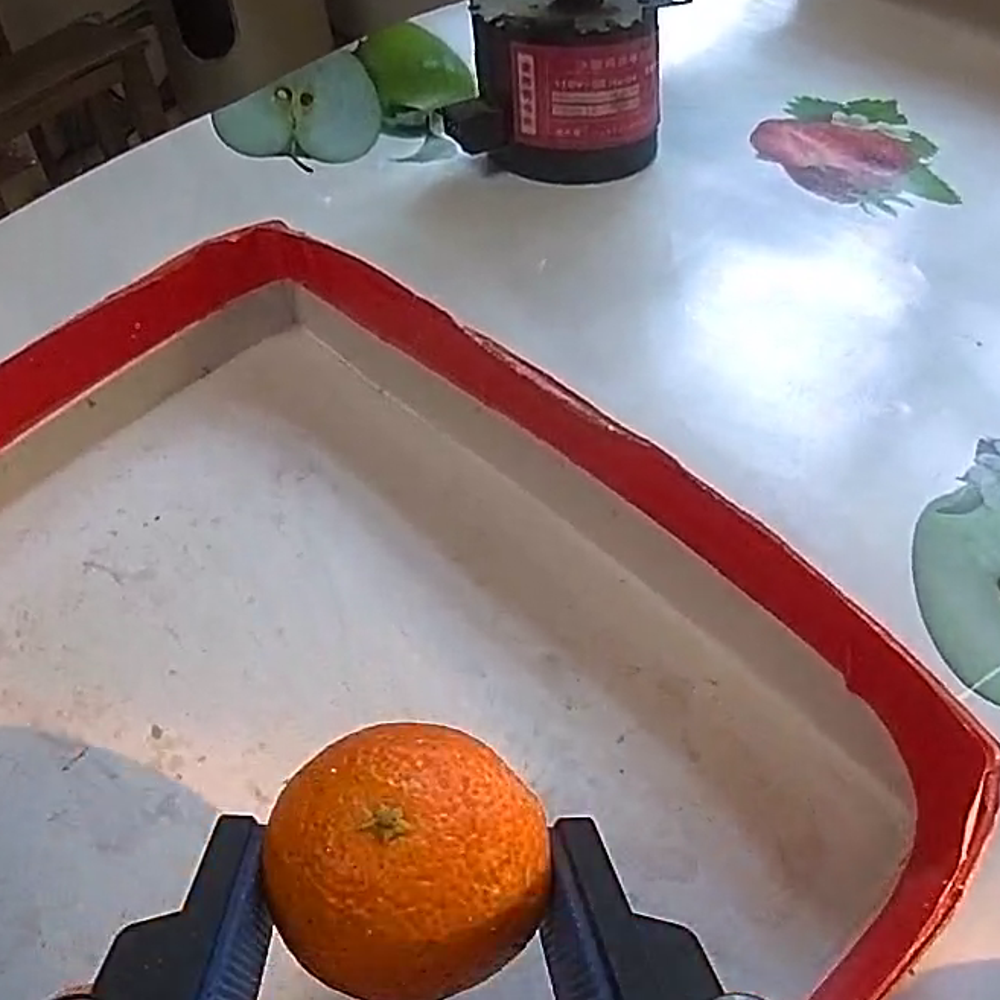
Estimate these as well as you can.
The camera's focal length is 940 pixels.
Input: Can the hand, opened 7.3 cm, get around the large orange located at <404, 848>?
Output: yes
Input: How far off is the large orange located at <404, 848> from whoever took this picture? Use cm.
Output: 10.5
